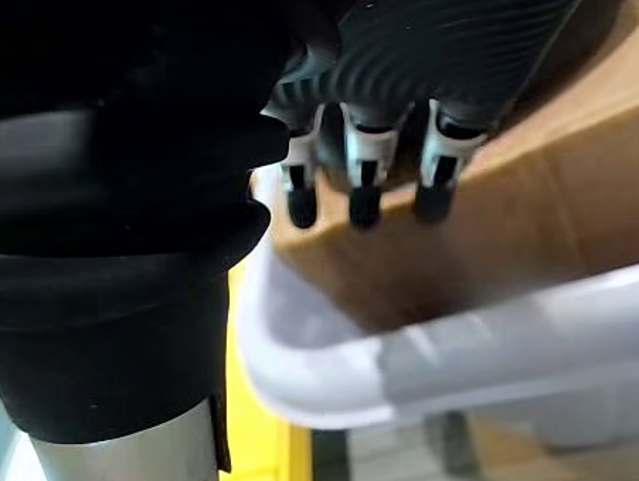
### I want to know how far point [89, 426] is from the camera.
62 millimetres

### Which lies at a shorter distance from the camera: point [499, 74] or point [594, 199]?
point [499, 74]

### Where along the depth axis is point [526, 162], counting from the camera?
160 millimetres

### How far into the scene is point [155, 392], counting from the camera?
64 millimetres

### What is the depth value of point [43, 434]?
62 millimetres

